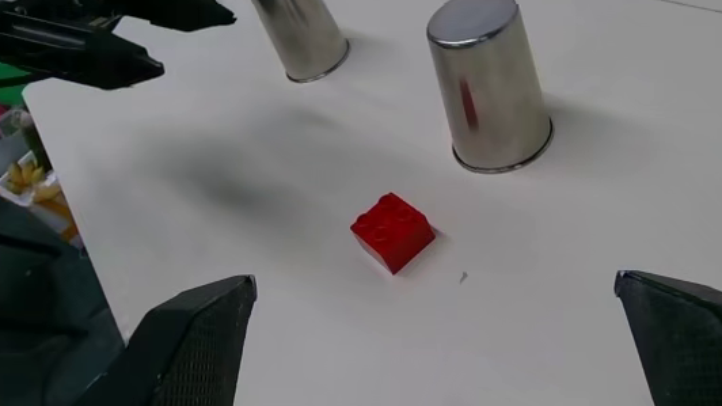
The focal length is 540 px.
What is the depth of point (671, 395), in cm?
8.3
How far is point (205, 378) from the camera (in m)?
0.076
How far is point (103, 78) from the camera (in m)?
0.231
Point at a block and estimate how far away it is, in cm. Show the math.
Pixel: (391, 230)
Endpoints: (372, 208), (415, 255)
Size in pixels = sqrt((415 - 372)^2 + (255 - 208)^2) = 64 px
Real size ≈ 3.3 cm
Distance = focal length * real size / size in pixels = 540 * 3.3 / 64 = 27.8 cm
